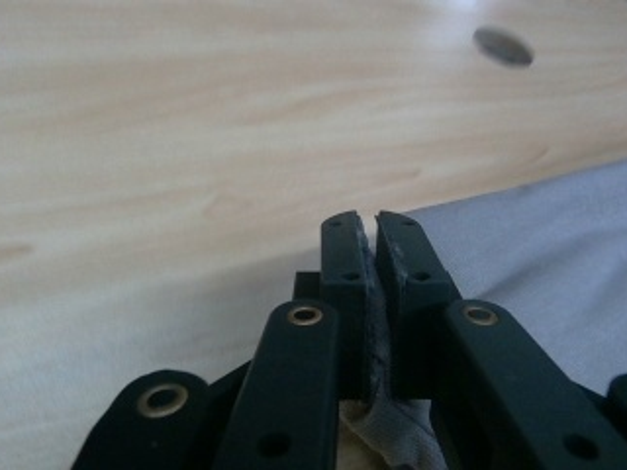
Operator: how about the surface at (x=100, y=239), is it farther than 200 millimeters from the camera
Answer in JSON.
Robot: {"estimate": false}
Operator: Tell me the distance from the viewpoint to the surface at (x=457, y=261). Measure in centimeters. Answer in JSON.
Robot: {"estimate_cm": 18.5}
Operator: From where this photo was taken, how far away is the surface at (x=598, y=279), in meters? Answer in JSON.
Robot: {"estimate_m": 0.192}
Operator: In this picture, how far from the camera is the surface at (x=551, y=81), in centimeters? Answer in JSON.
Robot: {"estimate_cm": 31.1}
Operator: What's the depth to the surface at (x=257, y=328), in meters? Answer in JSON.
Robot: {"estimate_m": 0.160}
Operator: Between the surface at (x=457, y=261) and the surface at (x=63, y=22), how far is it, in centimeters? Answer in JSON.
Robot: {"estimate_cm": 24.4}
